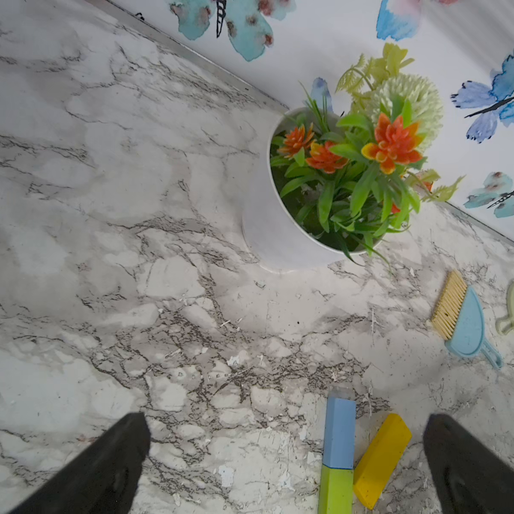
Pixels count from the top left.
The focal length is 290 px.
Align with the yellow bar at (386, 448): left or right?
Right.

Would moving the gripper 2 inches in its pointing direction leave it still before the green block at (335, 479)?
Yep.

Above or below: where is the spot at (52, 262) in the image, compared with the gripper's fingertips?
Above.

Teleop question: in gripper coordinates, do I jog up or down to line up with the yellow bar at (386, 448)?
Down.

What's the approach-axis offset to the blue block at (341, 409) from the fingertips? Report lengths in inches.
~5.8 inches.

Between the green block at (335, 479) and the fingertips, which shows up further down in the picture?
The green block at (335, 479).

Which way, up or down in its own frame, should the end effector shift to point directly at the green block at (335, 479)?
Down.

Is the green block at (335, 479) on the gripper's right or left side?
Right.

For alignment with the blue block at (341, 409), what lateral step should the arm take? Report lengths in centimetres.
6.2 centimetres right.

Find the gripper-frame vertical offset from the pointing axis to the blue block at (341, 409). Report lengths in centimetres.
18.3 centimetres down.

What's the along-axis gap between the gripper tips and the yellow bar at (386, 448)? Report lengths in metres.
~0.137 metres.

